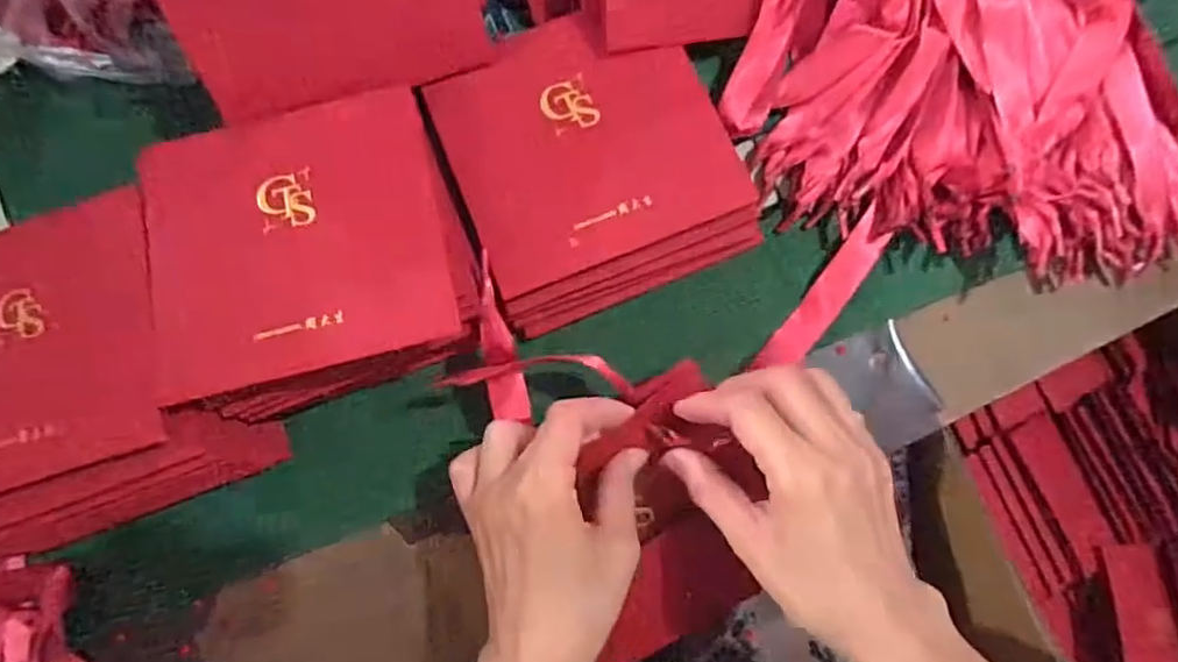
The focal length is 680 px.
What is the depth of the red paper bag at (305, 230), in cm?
33.1
